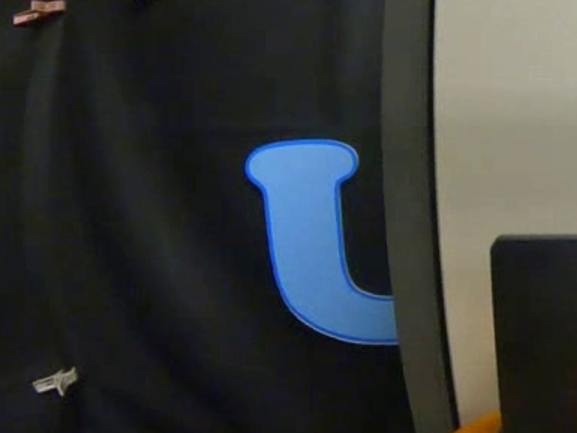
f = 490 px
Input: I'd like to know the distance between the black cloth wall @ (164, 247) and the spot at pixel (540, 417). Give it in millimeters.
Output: I get 739 millimeters.
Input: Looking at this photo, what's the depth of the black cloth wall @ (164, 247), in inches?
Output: It's roughly 31.2 inches from the lens.
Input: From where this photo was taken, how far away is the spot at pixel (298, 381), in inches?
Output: It's about 28.5 inches away.
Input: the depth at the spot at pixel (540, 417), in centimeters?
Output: Approximately 10.3 centimeters.
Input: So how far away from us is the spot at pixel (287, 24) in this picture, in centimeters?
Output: The spot at pixel (287, 24) sits about 65.6 centimeters away.
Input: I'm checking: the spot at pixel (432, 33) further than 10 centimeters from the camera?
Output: Yes.
